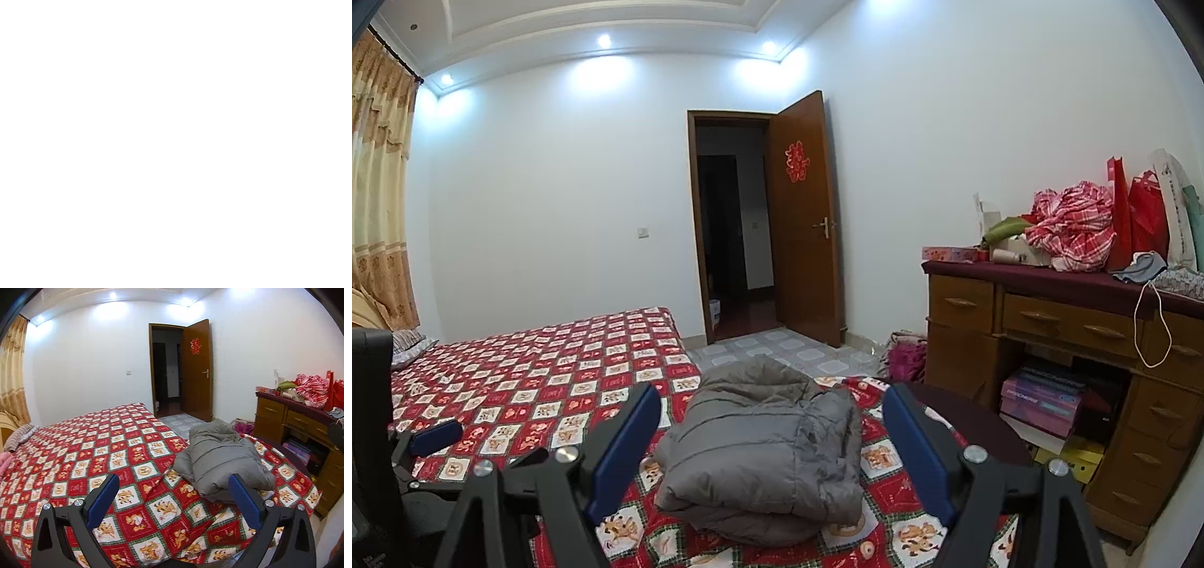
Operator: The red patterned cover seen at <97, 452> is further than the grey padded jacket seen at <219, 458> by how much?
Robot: It's 25.7 centimeters farther away.
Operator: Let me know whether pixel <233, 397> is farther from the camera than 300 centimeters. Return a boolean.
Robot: false
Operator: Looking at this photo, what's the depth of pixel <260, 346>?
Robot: About 107.1 centimeters.
